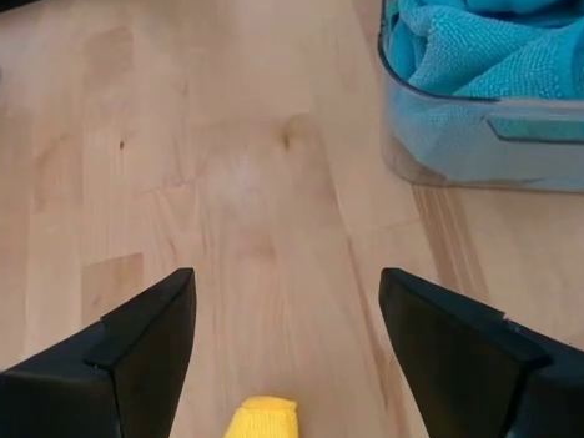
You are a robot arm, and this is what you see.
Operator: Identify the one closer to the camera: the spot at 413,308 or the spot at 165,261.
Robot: Between the spot at 413,308 and the spot at 165,261, the lens is nearest to the spot at 413,308.
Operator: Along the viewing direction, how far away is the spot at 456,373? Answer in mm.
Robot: The spot at 456,373 is at a depth of 77mm.
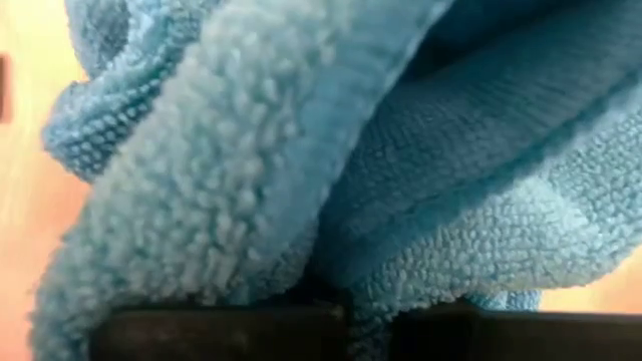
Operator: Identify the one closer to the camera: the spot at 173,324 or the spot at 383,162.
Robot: Between the spot at 173,324 and the spot at 383,162, the lens is nearest to the spot at 173,324.
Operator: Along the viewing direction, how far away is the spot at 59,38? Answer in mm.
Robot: The spot at 59,38 is at a depth of 114mm.
